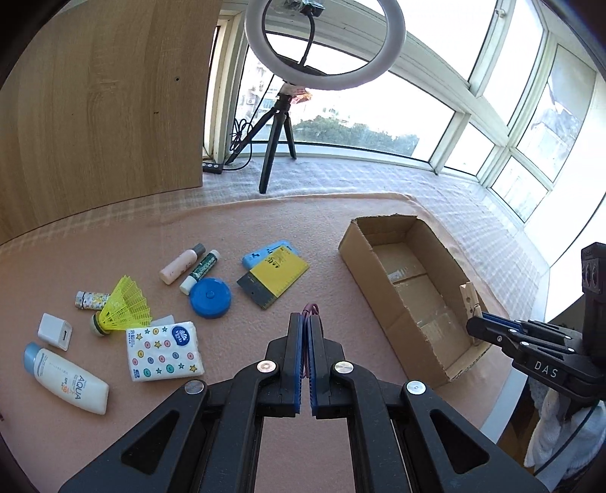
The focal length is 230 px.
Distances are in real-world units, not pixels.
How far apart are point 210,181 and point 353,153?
1.508 feet

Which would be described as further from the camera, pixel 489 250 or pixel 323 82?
pixel 489 250

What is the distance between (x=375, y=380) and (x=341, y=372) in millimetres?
12

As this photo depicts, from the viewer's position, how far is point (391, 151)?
0.767 m

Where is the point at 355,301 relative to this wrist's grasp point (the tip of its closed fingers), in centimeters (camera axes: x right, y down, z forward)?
(7.2, 2.7, 18.3)

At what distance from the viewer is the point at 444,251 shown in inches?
13.86

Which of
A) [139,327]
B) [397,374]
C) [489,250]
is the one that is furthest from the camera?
[489,250]

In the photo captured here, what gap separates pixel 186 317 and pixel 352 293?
22.2 centimetres

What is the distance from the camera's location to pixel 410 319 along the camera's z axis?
0.794 feet

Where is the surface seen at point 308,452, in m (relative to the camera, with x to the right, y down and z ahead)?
(0.005, 0.193, 0.169)

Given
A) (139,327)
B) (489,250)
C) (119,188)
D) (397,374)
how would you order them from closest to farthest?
(139,327) < (397,374) < (119,188) < (489,250)

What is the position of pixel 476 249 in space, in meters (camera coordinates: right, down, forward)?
(0.502, -0.023, 0.537)

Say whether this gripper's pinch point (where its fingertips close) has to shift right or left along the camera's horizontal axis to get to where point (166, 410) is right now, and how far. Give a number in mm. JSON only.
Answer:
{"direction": "left", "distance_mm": 40}

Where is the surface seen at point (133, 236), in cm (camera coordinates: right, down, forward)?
(-26.1, -3.2, 28.7)

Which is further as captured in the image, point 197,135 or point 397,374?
point 197,135

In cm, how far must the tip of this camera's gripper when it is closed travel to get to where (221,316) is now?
15.7

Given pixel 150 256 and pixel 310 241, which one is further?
pixel 310 241

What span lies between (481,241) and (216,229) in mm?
747

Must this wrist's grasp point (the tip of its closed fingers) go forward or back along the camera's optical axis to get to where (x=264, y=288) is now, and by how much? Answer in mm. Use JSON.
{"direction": "forward", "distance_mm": 156}

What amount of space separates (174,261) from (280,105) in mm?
337

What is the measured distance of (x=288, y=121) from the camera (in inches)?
16.84

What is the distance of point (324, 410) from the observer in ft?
0.199

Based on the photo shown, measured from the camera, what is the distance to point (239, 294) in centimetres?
28.0

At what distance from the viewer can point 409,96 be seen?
59.0 centimetres

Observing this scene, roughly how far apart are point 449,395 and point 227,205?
1.508ft

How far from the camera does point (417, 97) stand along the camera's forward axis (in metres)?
0.598

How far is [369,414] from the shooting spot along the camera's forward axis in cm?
5.1
